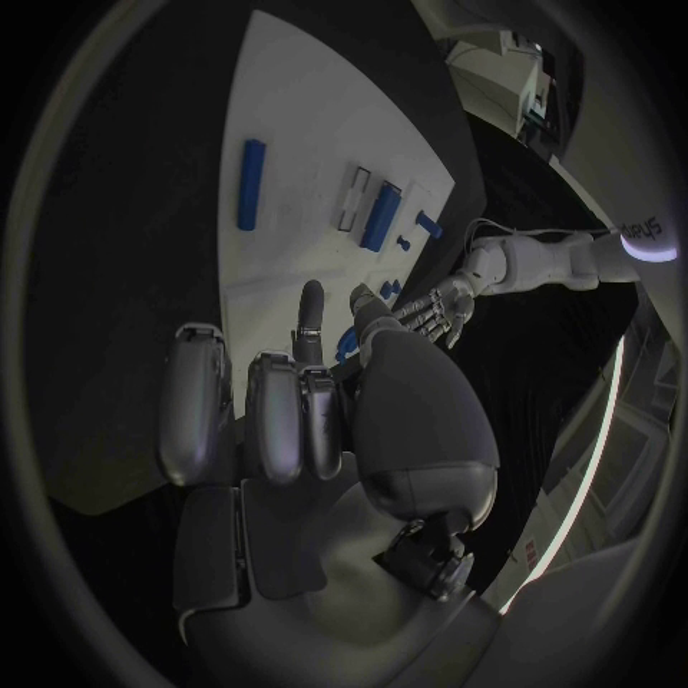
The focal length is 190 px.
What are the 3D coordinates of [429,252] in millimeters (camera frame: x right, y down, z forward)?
(212, -169, 407)

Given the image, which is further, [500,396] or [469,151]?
[500,396]

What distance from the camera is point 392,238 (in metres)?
0.263

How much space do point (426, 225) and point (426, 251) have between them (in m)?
0.139

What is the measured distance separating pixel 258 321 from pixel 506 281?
0.531 m

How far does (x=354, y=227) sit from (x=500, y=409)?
92.2 cm

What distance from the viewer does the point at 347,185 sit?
0.164 meters

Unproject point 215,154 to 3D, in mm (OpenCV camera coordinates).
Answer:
(-77, -95, 84)

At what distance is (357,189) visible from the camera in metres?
0.166

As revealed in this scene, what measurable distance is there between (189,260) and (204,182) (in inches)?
1.90

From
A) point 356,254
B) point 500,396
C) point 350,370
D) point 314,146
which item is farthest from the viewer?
point 500,396

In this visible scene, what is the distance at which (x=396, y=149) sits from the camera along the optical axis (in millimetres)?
168

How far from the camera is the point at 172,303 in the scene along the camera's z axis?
0.122m

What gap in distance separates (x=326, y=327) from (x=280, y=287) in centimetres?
12.4

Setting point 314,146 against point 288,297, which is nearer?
point 314,146

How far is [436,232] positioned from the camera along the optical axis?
25.1cm

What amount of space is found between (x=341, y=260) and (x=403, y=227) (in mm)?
114

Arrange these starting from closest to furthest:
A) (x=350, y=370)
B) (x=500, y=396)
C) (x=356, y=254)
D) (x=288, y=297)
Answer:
(x=288, y=297) → (x=356, y=254) → (x=350, y=370) → (x=500, y=396)

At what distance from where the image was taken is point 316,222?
0.561ft

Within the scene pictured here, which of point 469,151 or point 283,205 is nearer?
point 283,205

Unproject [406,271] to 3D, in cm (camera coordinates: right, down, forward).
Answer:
(13.8, -11.8, 37.4)

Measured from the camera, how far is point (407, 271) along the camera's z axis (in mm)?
373

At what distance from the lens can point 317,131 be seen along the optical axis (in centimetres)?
11.4
